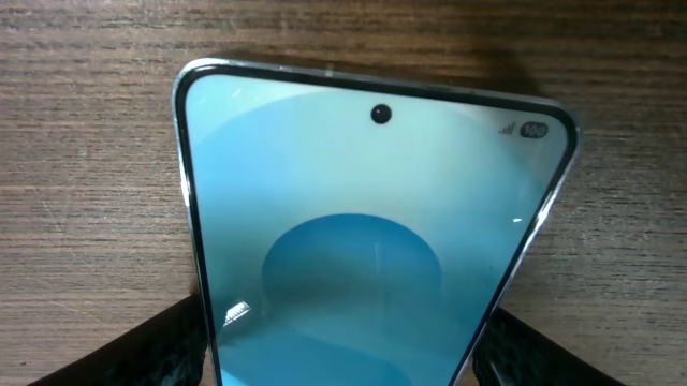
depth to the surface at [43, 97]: 0.07 meters
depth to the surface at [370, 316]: 0.08 meters
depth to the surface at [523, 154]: 0.06 meters
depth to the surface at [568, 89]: 0.06 meters
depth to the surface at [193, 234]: 0.07 meters
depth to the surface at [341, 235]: 0.07 meters
